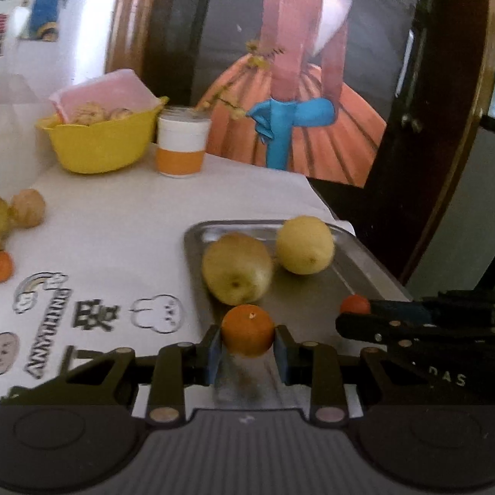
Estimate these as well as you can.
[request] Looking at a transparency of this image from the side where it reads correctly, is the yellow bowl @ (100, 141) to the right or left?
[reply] Left.
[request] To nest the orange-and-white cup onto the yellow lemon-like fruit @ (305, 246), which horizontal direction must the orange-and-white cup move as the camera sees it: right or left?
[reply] Right.
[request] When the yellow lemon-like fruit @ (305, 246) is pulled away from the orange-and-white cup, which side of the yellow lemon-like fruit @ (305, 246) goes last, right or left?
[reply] Left.
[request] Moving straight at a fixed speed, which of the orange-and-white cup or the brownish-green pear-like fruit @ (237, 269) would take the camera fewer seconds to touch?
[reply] The brownish-green pear-like fruit.
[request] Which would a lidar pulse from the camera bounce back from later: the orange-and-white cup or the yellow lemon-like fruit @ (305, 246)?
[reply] The orange-and-white cup.
